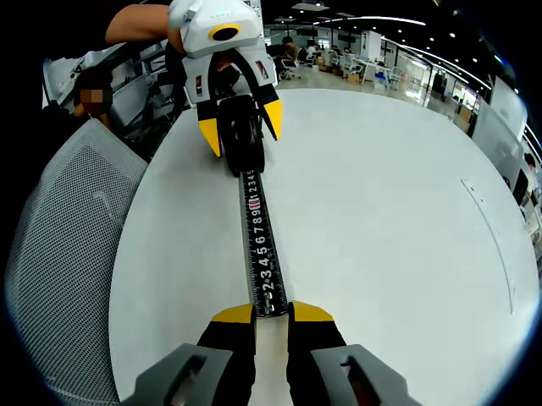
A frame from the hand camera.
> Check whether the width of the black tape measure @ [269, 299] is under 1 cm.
No.
